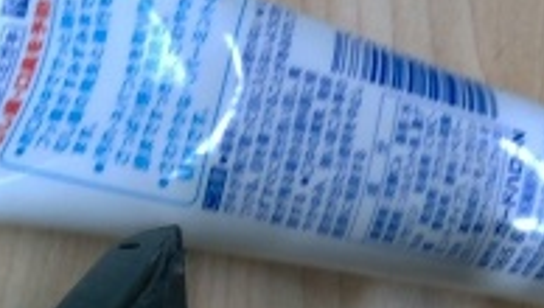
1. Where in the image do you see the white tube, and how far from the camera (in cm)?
[293, 124], 10.9 cm
